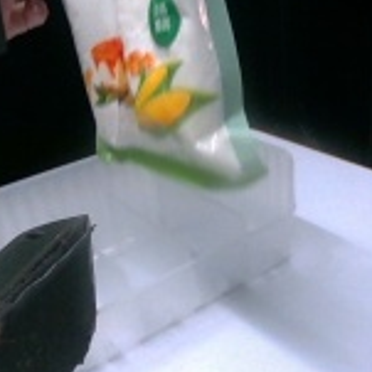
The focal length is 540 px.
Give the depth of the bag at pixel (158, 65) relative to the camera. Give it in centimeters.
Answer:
24.5
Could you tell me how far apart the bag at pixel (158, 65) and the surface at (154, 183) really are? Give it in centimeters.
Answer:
26.7
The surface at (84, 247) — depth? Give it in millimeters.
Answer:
91
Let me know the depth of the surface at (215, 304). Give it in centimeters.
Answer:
41.3
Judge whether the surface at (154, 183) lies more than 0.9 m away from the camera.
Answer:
No
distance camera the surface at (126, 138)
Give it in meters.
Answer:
0.285
